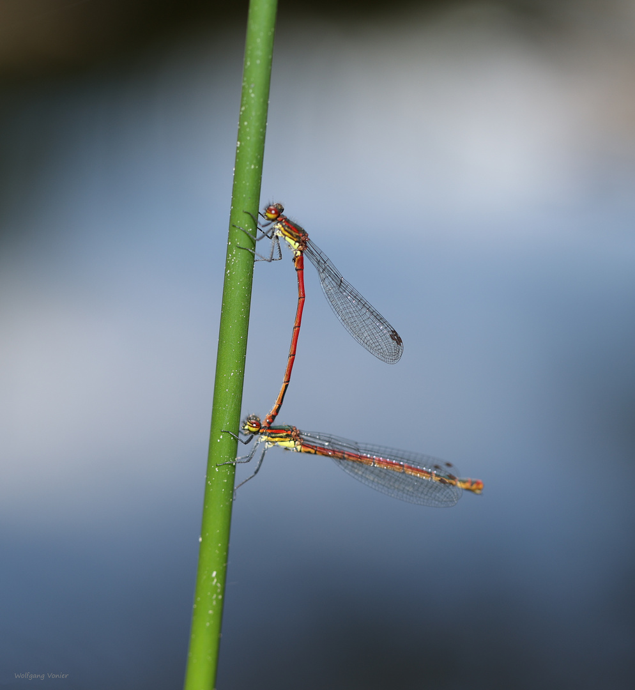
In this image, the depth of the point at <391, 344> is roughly 12.1cm.
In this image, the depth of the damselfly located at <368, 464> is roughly 11.7cm.
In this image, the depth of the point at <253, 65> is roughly 6.6cm.
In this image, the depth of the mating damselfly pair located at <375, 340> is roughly 12.0cm.
